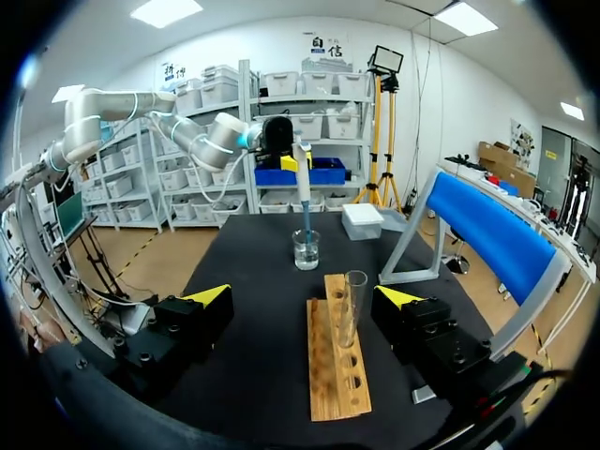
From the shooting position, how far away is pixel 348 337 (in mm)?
201

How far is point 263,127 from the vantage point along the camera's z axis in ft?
1.335

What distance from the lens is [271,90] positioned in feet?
4.843

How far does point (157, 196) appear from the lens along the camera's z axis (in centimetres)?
220.4

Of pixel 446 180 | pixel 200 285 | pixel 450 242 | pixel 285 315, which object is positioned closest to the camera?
pixel 446 180

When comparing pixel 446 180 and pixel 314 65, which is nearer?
pixel 446 180

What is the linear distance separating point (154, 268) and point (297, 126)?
6.352 ft

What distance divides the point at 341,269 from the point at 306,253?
102mm

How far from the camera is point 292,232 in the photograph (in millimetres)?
644

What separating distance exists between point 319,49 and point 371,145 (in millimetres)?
1371

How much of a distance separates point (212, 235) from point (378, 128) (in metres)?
2.019

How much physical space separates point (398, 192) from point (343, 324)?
2.610 meters

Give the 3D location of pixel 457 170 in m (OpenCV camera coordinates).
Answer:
(1.689, -0.532, 1.635)

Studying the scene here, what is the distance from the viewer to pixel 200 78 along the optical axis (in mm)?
1419

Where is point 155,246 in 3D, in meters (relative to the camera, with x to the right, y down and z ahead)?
(-1.771, 0.326, 1.853)

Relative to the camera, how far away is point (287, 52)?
66.46 inches

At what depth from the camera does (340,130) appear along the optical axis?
160.3 centimetres

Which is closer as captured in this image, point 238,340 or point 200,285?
point 238,340

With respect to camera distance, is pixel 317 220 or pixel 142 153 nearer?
pixel 317 220

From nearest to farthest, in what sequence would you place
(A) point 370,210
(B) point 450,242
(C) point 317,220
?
1. (A) point 370,210
2. (C) point 317,220
3. (B) point 450,242

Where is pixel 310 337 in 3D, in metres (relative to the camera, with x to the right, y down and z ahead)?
(0.012, 0.201, 0.293)

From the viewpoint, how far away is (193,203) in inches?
80.35

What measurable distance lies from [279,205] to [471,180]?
2.021m
